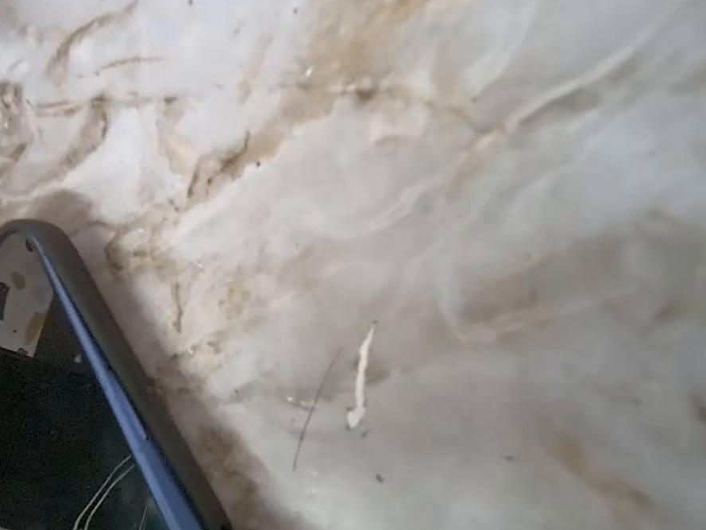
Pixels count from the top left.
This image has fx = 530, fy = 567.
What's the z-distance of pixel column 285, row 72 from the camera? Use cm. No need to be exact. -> approximately 11 cm
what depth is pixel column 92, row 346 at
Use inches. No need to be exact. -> approximately 4 in
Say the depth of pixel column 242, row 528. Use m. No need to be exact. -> approximately 0.11 m
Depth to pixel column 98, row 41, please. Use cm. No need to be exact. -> approximately 13 cm
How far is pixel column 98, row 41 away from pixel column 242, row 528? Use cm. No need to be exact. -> approximately 12 cm
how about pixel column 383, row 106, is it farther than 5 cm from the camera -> yep
